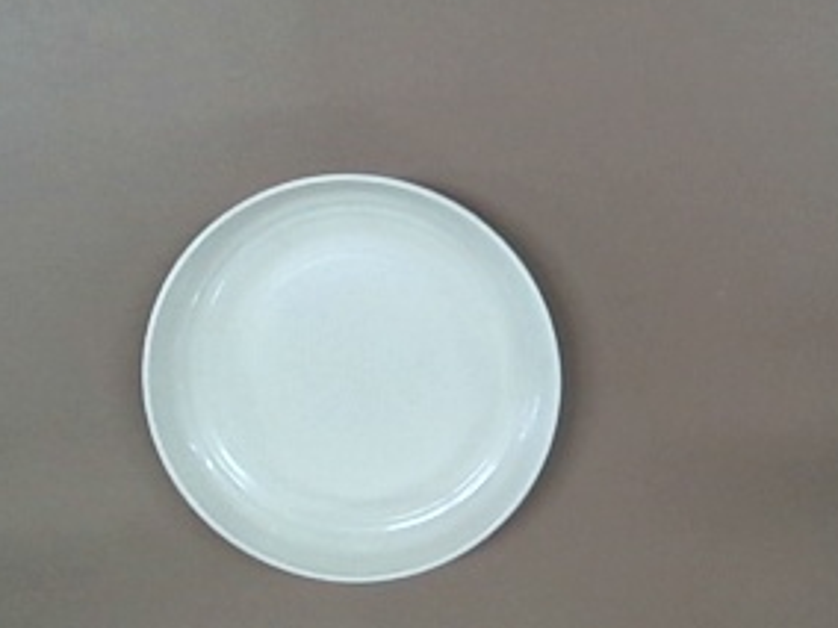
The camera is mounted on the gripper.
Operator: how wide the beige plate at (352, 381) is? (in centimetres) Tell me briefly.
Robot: I'd say 20.0 cm.
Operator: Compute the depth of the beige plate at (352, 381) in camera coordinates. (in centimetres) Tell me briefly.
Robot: Approximately 56.2 cm.
